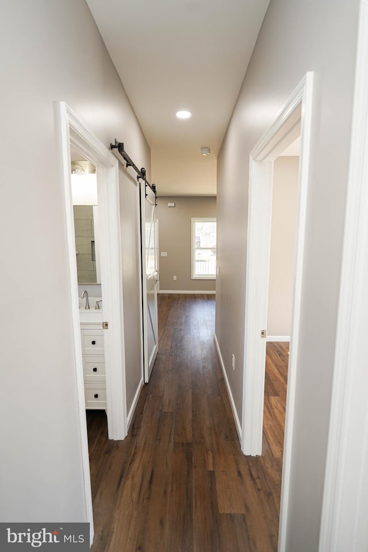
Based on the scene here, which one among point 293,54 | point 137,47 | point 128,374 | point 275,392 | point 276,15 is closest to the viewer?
point 293,54

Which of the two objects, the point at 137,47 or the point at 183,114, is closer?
the point at 137,47

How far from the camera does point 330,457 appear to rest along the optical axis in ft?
2.60

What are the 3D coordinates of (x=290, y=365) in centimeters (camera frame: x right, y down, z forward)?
(42, 36, 111)

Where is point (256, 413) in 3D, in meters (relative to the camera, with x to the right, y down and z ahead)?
(0.50, 0.95, 1.94)

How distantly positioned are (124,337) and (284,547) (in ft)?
4.91

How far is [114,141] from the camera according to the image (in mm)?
1896

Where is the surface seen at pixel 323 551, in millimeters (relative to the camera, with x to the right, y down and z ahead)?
(415, 820, 835)

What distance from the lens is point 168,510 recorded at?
62.3 inches

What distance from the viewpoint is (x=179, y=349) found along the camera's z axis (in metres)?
4.01

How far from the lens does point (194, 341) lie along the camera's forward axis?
4.31 metres

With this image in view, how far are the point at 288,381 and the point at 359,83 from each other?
3.25 feet

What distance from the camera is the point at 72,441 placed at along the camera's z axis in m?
1.24

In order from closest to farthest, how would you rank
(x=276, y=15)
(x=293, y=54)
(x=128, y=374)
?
(x=293, y=54) → (x=276, y=15) → (x=128, y=374)

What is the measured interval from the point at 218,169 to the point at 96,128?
8.60 ft

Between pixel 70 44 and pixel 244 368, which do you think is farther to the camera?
pixel 244 368

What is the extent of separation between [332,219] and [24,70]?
1.03 m

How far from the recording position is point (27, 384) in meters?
0.90

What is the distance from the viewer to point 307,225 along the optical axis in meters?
0.98

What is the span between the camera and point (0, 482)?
2.59 feet

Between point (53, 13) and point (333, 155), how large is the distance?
44.9 inches

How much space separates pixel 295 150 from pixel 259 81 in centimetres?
232
